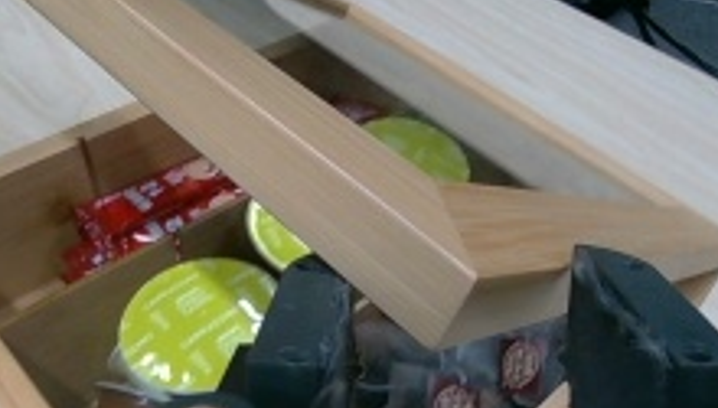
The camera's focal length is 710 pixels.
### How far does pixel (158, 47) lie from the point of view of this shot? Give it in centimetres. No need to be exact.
11

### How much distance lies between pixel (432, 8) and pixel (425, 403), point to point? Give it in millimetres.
396

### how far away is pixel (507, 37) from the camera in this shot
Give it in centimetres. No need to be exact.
53

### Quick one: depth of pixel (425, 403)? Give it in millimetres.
222

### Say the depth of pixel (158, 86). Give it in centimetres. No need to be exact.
11

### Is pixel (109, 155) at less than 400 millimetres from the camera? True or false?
true

